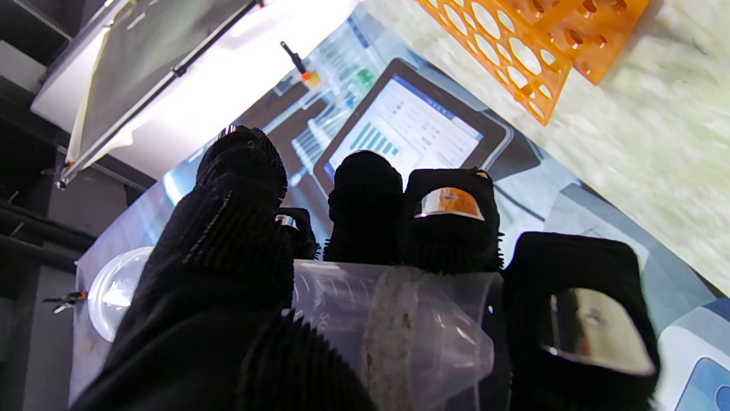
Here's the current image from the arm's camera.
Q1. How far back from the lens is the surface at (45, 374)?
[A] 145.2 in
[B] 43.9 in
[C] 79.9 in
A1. C

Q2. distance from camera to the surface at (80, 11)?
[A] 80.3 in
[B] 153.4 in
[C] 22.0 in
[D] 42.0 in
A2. B

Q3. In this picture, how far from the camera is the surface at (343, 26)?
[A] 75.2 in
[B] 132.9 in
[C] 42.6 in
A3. C

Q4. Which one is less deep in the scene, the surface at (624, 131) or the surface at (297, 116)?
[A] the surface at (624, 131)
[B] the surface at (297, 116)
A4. A

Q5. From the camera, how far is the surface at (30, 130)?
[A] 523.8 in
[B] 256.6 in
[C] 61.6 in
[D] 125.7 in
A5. D

